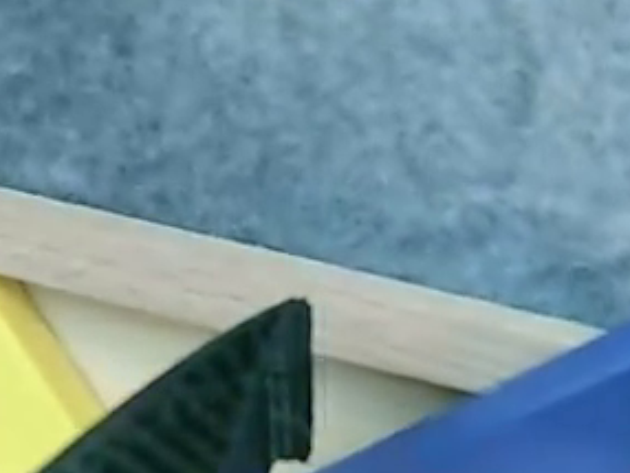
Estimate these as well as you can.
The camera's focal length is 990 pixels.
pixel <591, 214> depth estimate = 5.0 inches
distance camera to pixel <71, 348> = 6.0 inches
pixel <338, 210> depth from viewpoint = 5.4 inches
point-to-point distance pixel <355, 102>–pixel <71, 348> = 2.3 inches
